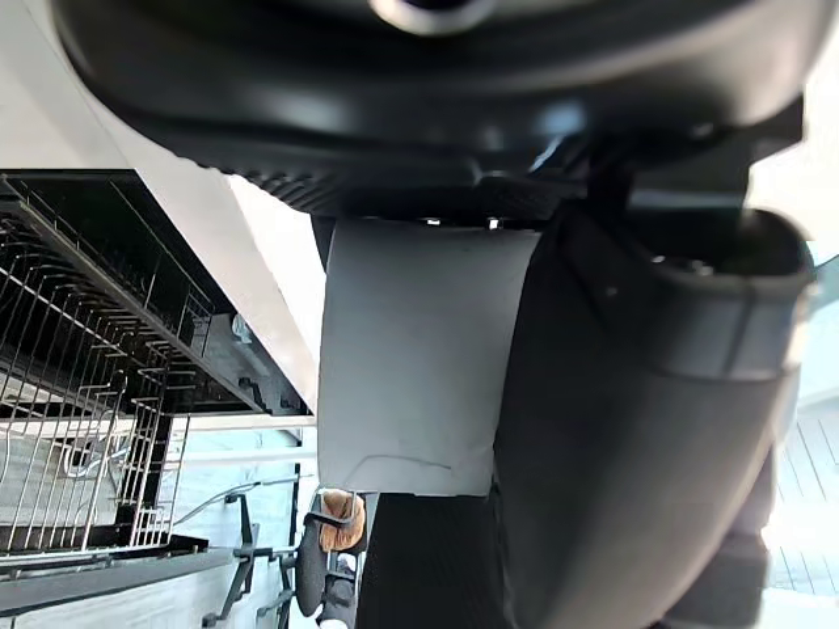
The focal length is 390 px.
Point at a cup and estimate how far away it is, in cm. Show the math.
Location: (408, 354)
Endpoints: (412, 493), (434, 230)
Size in pixels = √((434 − 412)² + (493 − 230)²) = 264 px
True size ≈ 5.2 cm
Distance = focal length × true size / size in pixels = 390 × 5.2 / 264 = 7.7 cm
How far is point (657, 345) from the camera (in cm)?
4.3
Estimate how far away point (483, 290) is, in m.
0.07
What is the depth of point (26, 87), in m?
0.17
